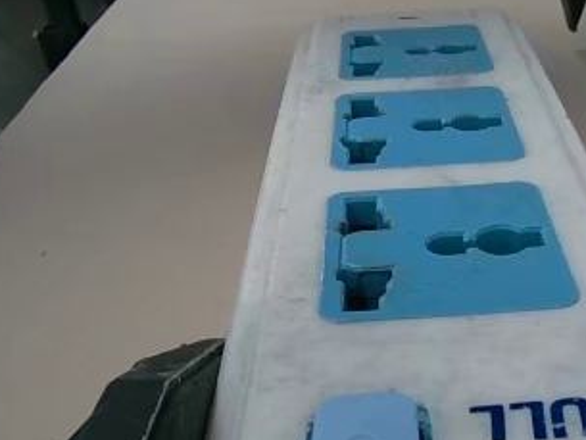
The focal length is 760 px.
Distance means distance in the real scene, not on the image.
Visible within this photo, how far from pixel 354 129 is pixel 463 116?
20 mm

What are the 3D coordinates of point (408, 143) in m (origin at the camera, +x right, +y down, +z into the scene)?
(0.020, -0.013, 0.129)

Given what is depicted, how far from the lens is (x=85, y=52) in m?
0.299

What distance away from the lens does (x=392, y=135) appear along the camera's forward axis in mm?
131

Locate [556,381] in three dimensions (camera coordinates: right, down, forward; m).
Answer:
(0.027, 0.016, 0.073)

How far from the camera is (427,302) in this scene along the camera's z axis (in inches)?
3.48

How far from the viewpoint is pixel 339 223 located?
10.8 centimetres

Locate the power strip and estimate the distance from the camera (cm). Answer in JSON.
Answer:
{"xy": [440, 277], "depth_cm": 9.3}

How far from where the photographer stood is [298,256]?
0.333 ft

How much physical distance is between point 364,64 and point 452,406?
0.106m

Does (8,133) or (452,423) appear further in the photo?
(8,133)

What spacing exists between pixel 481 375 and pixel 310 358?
19 mm

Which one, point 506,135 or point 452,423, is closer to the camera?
point 452,423

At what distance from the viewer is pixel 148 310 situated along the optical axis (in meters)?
0.160

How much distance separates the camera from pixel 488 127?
13.1cm

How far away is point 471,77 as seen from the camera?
0.499 feet

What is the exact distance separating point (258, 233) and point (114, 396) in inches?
1.57

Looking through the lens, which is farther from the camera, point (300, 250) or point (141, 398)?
point (300, 250)
